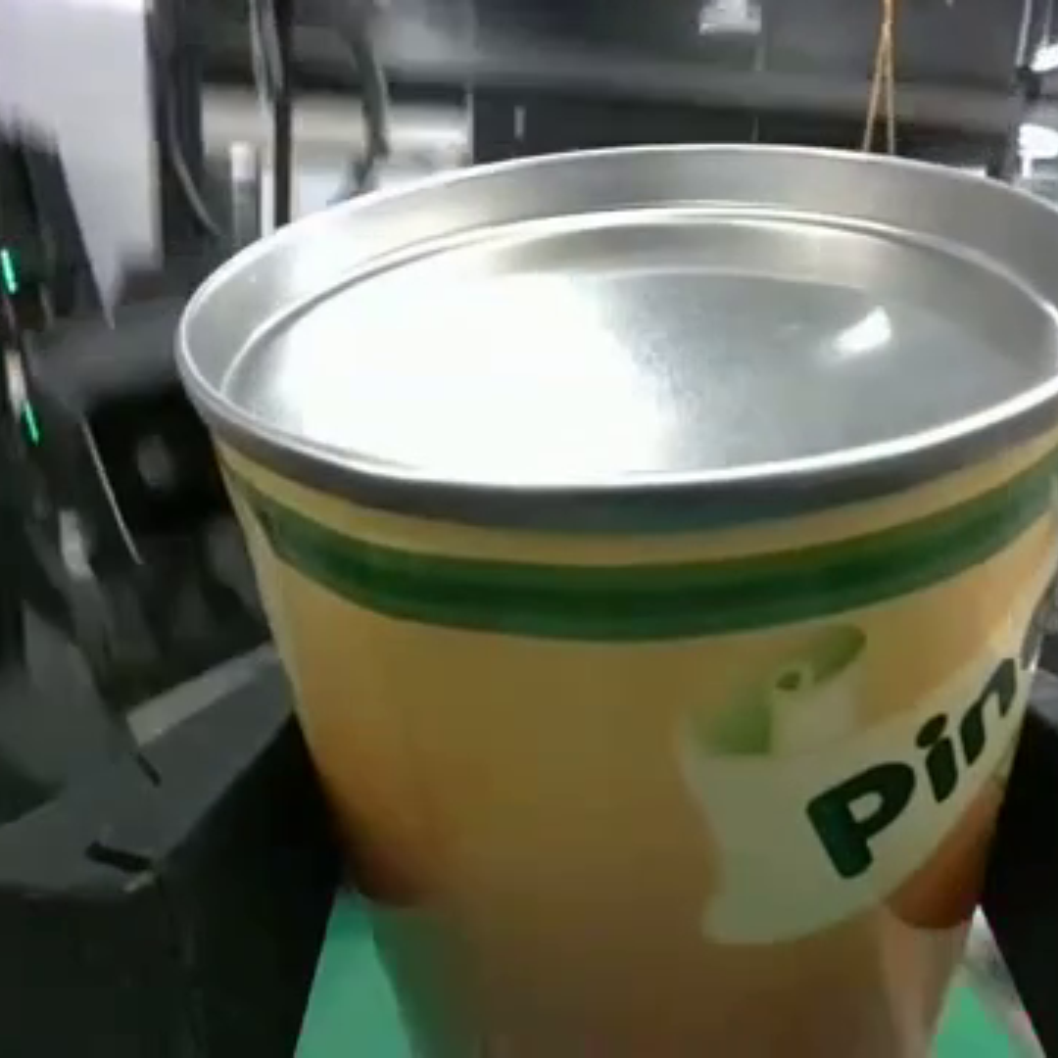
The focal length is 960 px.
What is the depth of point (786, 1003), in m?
0.078
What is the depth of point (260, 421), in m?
0.063
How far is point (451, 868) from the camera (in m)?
0.075
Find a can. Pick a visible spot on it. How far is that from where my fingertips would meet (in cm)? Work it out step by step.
Where the fingertips would meet: pixel (673, 696), depth ≈ 10.9 cm
Can: pixel (648, 401), depth ≈ 8.0 cm
Forward = object depth - fingertip depth = 8.0 - 10.9 = -2.9 cm
Right of the fingertips ≈ -0.5 cm
Down from the fingertips ≈ -3.0 cm
Total distance = sqrt(forward^2 + right^2 + down^2) = sqrt((-2.9)^2 + (-0.5)^2 + (-3.0)^2) = 4.2 cm
